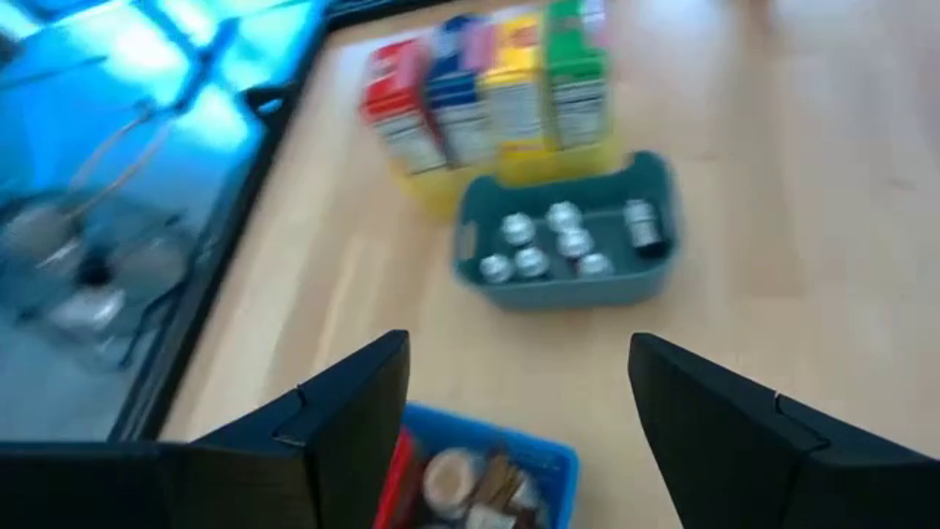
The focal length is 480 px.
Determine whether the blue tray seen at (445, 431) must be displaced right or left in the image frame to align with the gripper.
right
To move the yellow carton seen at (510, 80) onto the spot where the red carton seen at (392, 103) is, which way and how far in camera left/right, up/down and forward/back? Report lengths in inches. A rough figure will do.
3 to the left, then 0 down, then 1 forward
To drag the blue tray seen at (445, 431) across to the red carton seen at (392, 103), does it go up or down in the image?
up
